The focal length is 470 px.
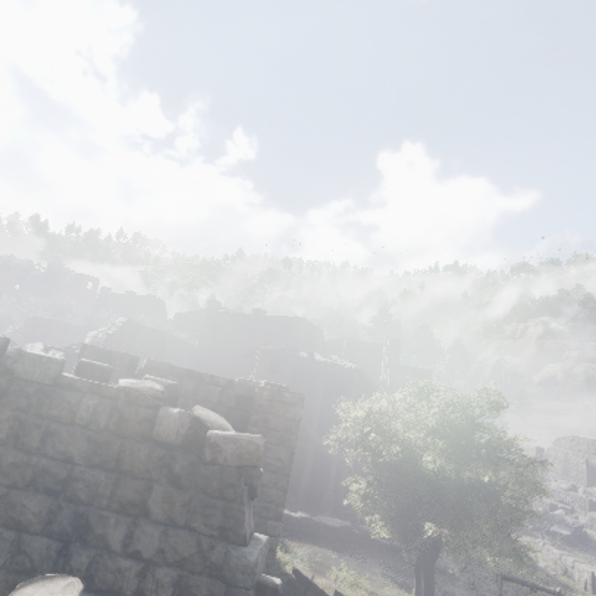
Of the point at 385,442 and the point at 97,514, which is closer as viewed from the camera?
the point at 97,514

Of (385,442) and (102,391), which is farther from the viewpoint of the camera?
(385,442)

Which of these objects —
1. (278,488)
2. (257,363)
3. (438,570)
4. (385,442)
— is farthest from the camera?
(257,363)

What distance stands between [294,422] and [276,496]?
1.79 m

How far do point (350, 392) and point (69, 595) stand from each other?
99.1ft

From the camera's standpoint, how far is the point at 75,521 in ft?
19.7

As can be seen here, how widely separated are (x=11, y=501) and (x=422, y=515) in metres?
14.7

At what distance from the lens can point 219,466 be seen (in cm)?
619

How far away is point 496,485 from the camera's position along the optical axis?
15287 millimetres

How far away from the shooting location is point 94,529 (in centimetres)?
600

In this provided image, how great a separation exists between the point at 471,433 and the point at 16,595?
16083mm

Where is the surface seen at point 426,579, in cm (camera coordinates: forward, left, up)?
(1789, -441, -967)

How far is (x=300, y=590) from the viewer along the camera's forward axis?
16.2 m

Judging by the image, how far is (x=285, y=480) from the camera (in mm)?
12382

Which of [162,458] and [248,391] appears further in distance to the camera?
[248,391]

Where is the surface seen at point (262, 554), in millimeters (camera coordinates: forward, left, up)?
(6144, 461, -3082)

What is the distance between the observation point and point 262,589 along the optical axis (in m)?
6.40

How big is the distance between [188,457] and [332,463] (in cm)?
2584

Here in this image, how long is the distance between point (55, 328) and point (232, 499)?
2042 inches

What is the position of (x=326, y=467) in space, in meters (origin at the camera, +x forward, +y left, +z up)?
(33.91, -1.84, -11.41)

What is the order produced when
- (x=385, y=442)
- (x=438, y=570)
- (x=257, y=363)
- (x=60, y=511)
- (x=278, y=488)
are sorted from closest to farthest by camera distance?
(x=60, y=511), (x=278, y=488), (x=385, y=442), (x=438, y=570), (x=257, y=363)

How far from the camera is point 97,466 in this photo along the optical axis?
6126 millimetres

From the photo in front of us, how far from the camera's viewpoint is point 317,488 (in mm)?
33638
